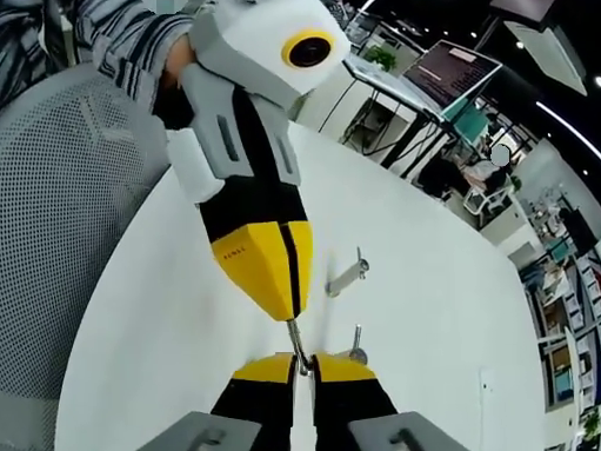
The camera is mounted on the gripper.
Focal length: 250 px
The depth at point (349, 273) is 24.5 centimetres.
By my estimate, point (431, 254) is 43.1 centimetres from the camera.
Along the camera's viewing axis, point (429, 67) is 58.2 centimetres out.
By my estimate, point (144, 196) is 25.8 centimetres from the camera.
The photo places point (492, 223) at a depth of 262.4 centimetres.
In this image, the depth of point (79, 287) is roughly 16.5 centimetres.
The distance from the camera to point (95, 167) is 18.0 centimetres.
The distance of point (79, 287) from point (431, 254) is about 53.9 centimetres.
